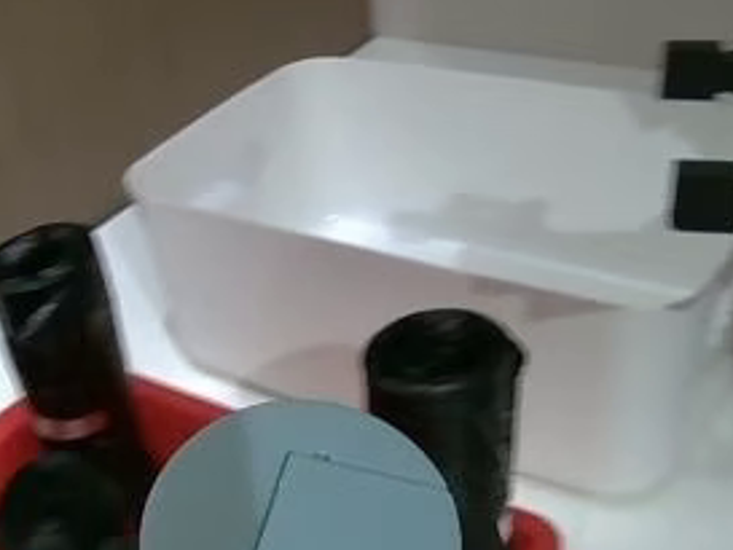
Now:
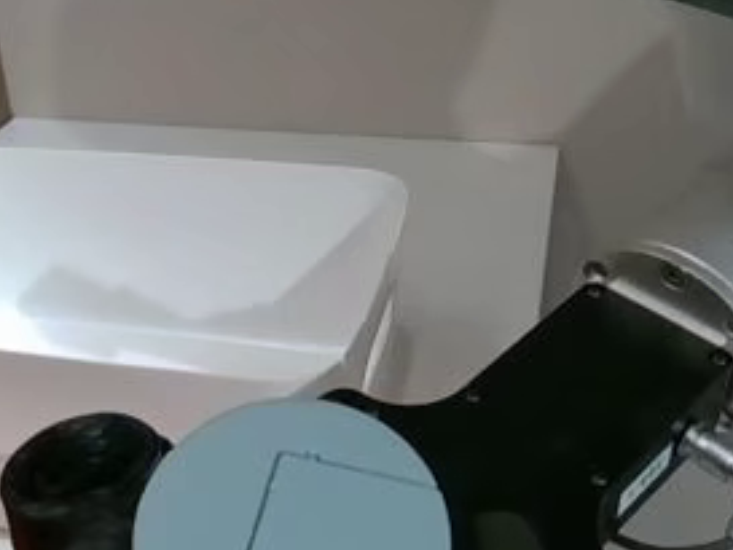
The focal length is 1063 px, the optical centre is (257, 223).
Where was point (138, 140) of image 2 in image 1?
[497, 66]
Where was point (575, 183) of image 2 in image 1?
out of view
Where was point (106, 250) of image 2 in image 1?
[459, 169]
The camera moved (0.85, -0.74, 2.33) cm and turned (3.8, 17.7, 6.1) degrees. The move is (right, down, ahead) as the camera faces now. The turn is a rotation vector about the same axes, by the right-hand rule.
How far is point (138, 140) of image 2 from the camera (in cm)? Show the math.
Same point in image 1: (497, 66)
Lens distortion: small
Without the rotation = (497, 66) rotated by (-3.8, -17.7, -6.1) degrees = (151, 134)
Shift in x = 151 - 138 = 13 px
Pixels from centre = 151 - 257 = -106 px
Depth = (focal length * move right - pixels from centre * move ahead) / shift = (1063 * 0.85 - (-106) * 2.33) / 13 = (903.55 - (-246.98)) / 13 = 1150.53 / 13 = 88.5 cm
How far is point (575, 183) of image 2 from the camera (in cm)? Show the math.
Same point in image 1: out of view, so can't triangulate
Estimated depth ~ 83.2 cm
